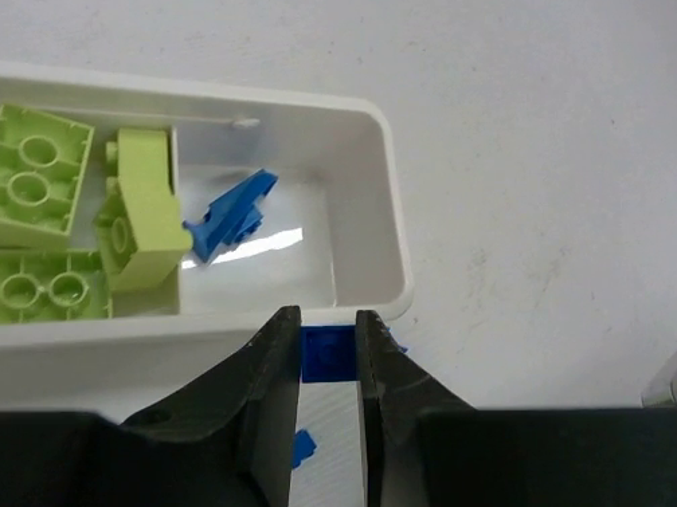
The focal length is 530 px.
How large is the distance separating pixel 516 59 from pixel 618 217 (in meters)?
0.13

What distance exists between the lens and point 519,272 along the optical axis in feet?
1.04

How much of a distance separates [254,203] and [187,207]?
0.112ft

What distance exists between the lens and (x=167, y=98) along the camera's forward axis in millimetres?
205

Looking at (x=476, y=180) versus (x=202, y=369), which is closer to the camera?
(x=202, y=369)

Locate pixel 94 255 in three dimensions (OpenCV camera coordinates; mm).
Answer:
(-95, 1, 208)

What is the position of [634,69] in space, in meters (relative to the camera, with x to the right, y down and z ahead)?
(0.241, -0.150, 0.418)

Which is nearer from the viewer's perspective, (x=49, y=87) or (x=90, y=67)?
(x=49, y=87)

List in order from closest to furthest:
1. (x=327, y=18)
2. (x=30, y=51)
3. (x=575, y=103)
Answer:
(x=30, y=51), (x=327, y=18), (x=575, y=103)

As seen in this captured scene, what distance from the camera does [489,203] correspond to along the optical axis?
0.32 meters

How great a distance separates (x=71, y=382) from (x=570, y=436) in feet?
0.75

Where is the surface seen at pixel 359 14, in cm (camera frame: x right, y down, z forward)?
(1.3, -14.9, 32.8)

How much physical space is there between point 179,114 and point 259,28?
11.0 cm

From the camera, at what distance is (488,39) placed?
1.194 ft

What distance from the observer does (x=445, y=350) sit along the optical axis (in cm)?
28.4

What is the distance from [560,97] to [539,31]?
0.05m

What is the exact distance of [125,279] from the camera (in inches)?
7.80

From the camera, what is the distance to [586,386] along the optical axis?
1.022ft

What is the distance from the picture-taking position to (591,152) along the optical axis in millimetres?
371

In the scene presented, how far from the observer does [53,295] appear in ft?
0.66

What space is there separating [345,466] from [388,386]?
0.18 meters

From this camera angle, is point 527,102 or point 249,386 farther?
point 527,102

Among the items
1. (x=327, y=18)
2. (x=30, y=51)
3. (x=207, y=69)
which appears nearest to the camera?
(x=30, y=51)
